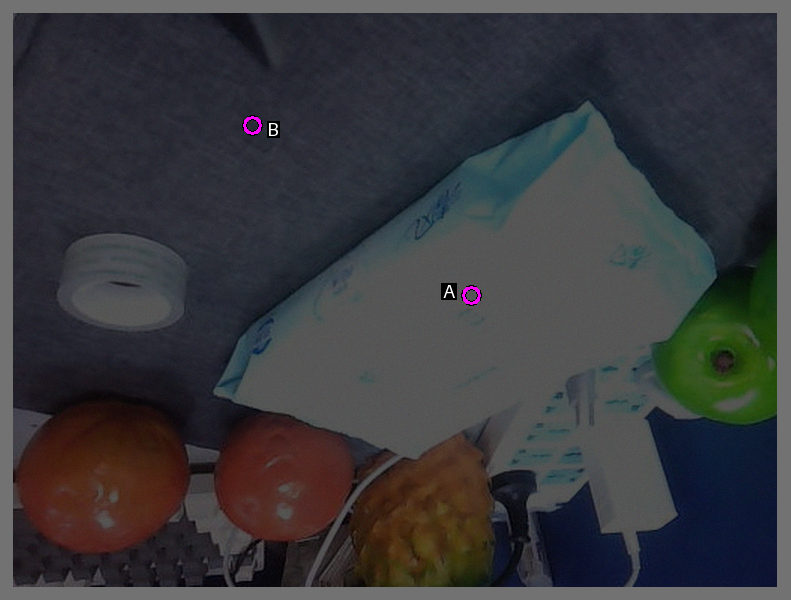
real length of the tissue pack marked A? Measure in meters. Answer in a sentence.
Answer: It's about 0.213m long.
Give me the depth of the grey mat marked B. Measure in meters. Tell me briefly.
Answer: 0.238m.
